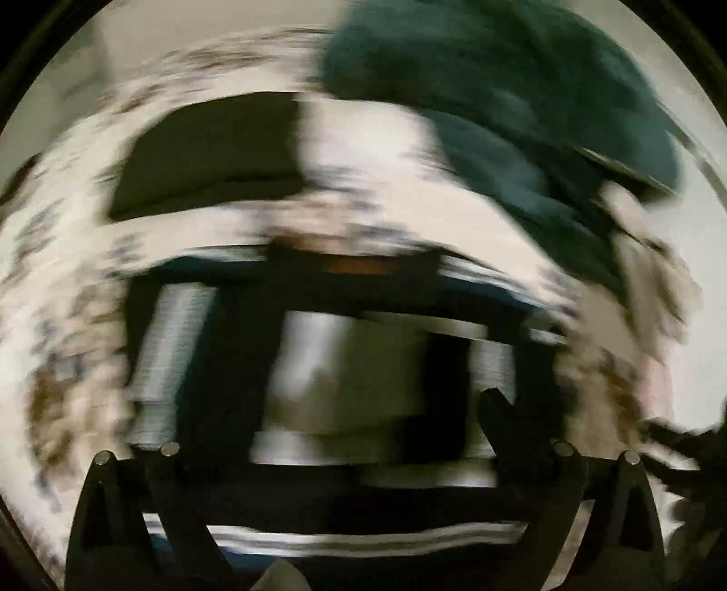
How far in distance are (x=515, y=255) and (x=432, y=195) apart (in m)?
0.138

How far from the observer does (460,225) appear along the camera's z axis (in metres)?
0.339

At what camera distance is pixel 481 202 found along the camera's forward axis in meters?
0.355

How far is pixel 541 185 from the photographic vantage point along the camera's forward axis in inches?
13.58

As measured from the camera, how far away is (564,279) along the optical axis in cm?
33.2

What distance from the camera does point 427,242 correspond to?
12.64 inches

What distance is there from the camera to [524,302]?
0.312m

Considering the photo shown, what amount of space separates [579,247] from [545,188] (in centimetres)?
10.5

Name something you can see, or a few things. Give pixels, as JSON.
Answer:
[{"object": "floral bedspread", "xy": [82, 327]}, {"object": "folded dark garment", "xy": [210, 155]}]

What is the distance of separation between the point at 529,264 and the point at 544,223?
77 mm

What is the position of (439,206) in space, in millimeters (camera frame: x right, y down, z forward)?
(94, -127, 344)

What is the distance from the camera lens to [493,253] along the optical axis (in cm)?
33.0

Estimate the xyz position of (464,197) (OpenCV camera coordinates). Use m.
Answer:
(0.134, -0.148, 0.353)

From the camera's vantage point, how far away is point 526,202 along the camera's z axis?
0.342 metres
